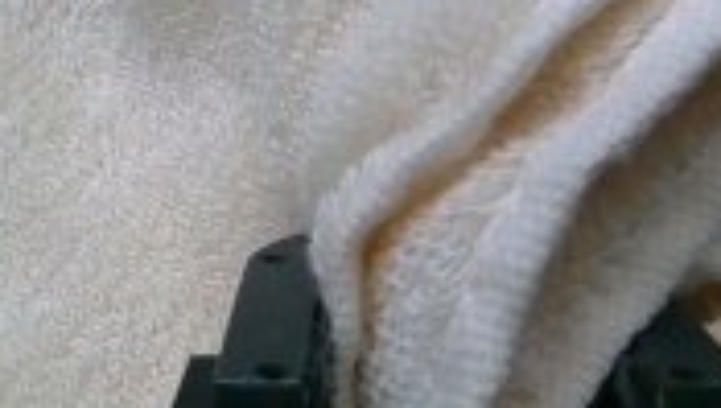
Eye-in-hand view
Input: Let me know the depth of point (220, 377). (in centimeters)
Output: about 7.3 centimeters
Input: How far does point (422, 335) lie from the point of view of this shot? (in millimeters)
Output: about 75 millimeters
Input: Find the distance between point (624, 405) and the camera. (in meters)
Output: about 0.075 meters
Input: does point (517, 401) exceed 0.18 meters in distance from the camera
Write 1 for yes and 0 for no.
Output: 0
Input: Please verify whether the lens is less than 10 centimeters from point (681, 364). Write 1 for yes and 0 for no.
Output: 1
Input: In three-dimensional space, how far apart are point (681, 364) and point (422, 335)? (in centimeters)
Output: about 2.2 centimeters
